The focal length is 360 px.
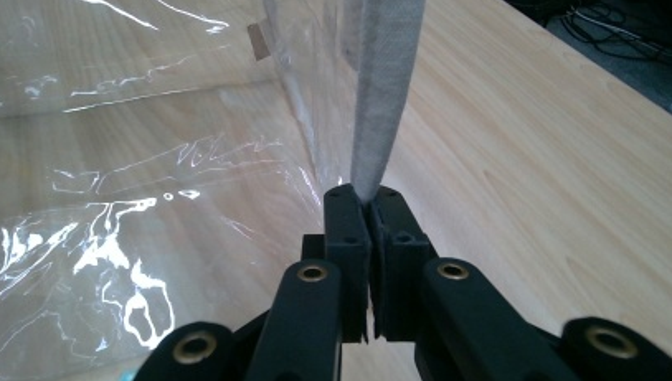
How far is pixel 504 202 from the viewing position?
9.66 inches

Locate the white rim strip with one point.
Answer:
(383,73)

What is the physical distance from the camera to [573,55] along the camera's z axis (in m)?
0.34

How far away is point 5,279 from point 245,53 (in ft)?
0.76

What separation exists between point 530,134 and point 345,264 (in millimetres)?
260

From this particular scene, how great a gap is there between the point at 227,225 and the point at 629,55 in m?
1.80

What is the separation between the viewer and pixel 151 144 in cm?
25.3

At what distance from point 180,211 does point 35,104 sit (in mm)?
158

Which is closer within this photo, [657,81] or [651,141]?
[651,141]

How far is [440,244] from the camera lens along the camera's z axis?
0.23m

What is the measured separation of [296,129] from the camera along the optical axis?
26.9 cm

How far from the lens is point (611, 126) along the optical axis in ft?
0.96

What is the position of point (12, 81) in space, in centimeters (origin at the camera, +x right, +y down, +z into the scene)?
(-25.9, -8.7, 28.0)

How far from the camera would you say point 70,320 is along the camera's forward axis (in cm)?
18.7

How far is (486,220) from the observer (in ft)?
0.78

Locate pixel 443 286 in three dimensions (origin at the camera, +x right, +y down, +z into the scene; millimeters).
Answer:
(20, 18, 67)

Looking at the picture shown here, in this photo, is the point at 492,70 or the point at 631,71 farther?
the point at 631,71

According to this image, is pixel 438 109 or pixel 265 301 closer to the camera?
pixel 265 301
